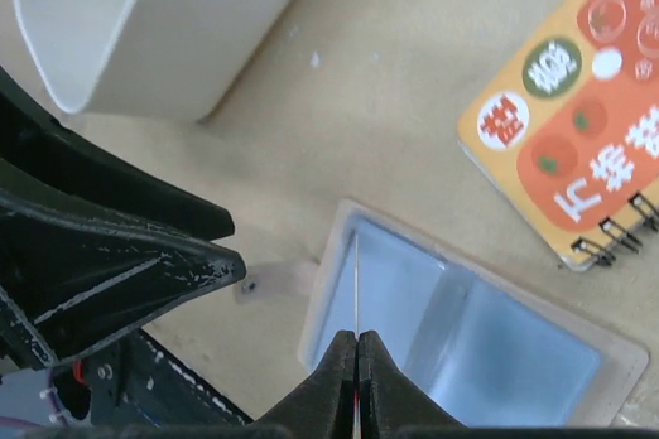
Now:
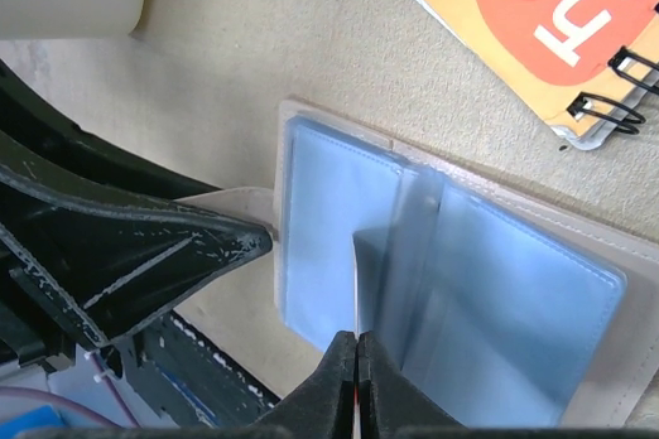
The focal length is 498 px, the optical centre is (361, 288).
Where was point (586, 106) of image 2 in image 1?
[582, 246]
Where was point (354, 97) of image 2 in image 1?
[405, 208]
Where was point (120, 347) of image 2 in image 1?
[96, 387]
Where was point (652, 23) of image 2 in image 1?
[625, 206]
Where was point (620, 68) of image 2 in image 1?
[605, 228]
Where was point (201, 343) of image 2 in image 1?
[200, 387]
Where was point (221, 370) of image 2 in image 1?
[219, 413]
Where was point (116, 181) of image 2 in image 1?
moved
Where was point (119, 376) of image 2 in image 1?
[81, 418]
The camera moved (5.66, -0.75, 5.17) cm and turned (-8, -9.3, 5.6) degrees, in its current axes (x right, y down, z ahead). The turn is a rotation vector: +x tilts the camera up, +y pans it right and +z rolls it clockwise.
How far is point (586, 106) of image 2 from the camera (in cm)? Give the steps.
In image 1: (582, 246)
Lens distortion: small
With the camera's turn undone = (582, 246) rotated by (8, 9.3, -5.6) degrees = (685, 139)
Parallax in x = 685 - 586 = 99 px
Pixels from centre = 685 - 361 = 324 px
Depth = (focal length * move right - pixels from centre * move ahead) / parallax = (498 * 5.66 - 324 * 5.17) / 99 = (2818.68 - 1675.08) / 99 = 1143.6 / 99 = 11.6 cm
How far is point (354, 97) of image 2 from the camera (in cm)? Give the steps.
In image 1: (405, 208)
Lens distortion: small
With the camera's turn undone = (405, 208) rotated by (8, 9.3, -5.6) degrees = (479, 123)
Parallax in x = 479 - 354 = 125 px
Pixels from centre = 479 - 361 = 118 px
Depth = (focal length * move right - pixels from centre * move ahead) / parallax = (498 * 5.66 - 118 * 5.17) / 125 = (2818.68 - 610.06) / 125 = 2208.62 / 125 = 17.7 cm
